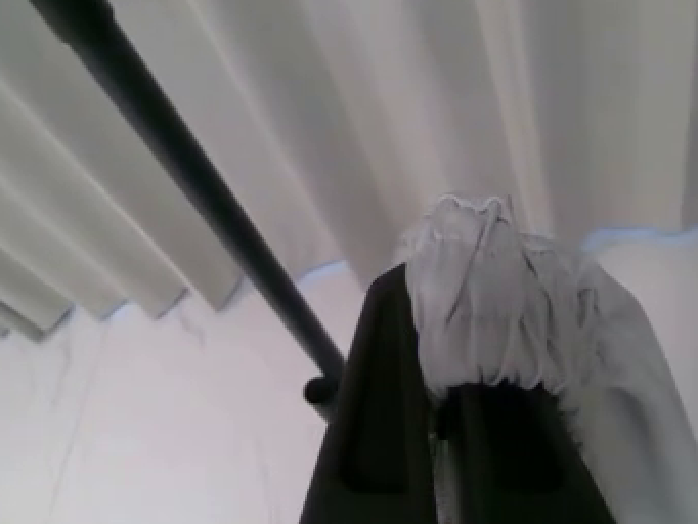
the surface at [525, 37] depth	0.95 m.
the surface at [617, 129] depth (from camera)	1.14 m.
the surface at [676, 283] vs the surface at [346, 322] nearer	The surface at [676, 283].
